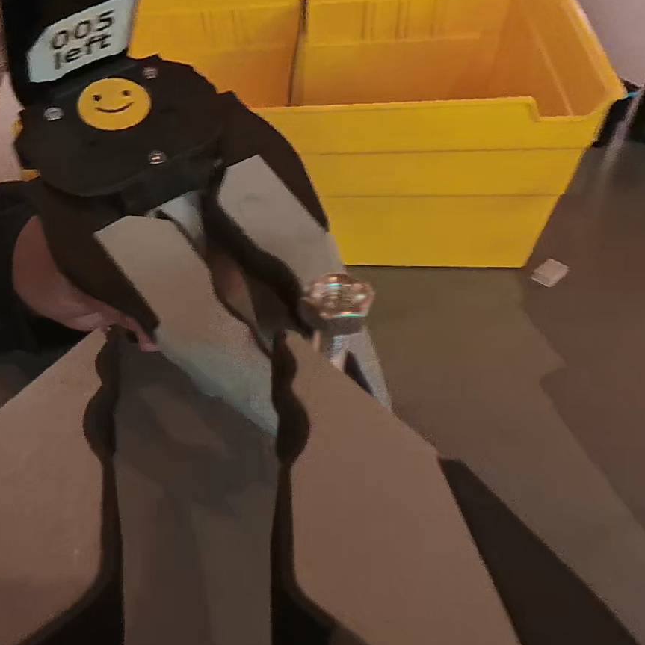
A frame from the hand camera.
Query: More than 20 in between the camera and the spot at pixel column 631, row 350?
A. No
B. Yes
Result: A.
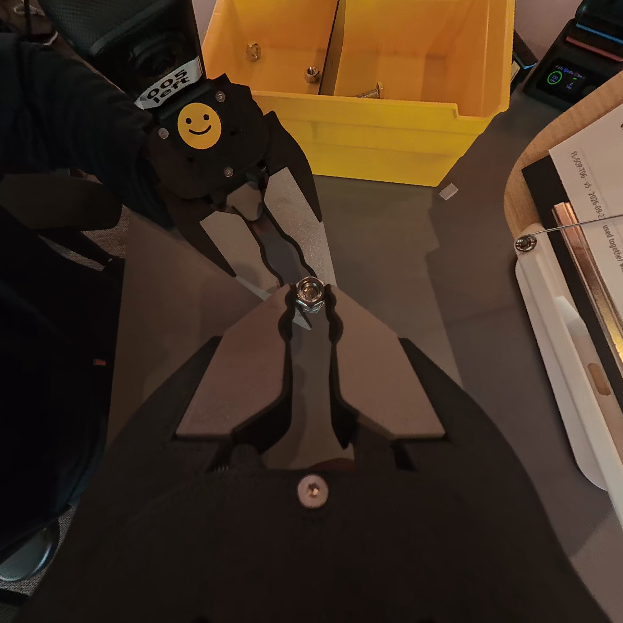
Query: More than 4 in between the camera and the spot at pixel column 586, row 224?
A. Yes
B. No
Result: A.
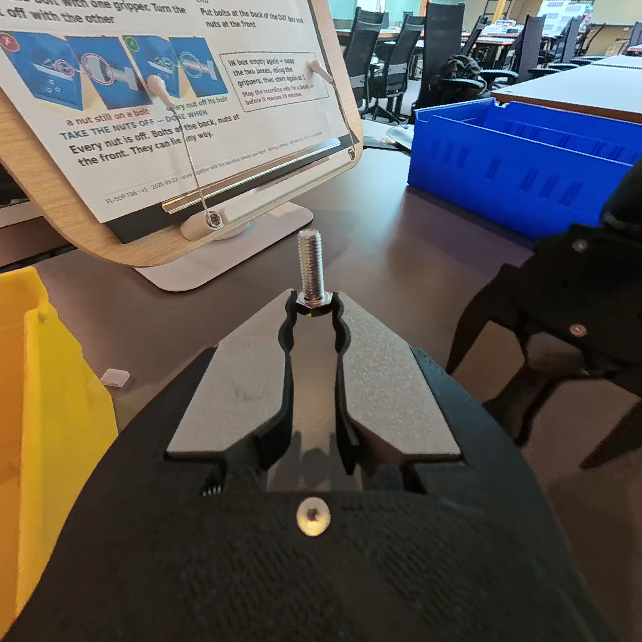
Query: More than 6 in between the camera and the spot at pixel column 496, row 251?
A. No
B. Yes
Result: B.
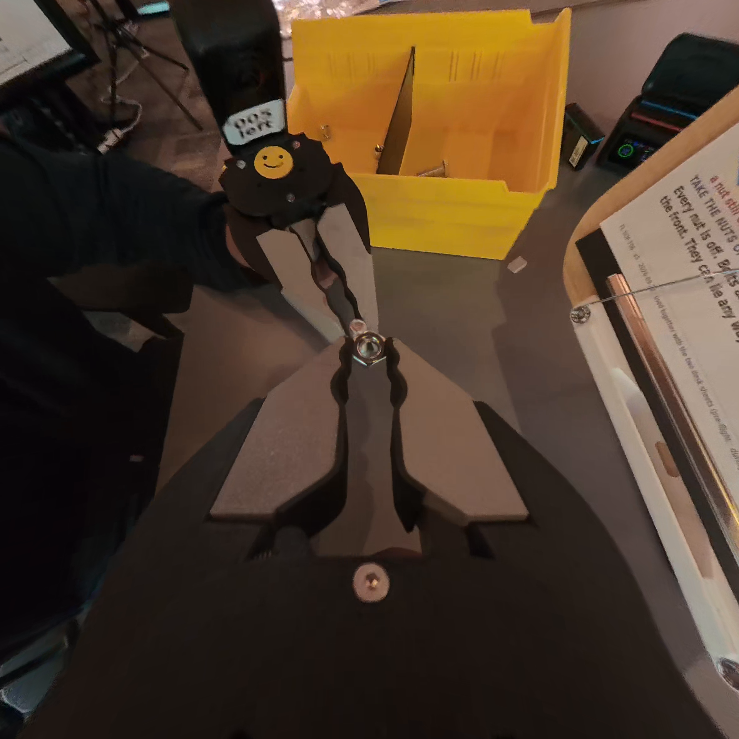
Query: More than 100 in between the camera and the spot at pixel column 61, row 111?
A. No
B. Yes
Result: A.
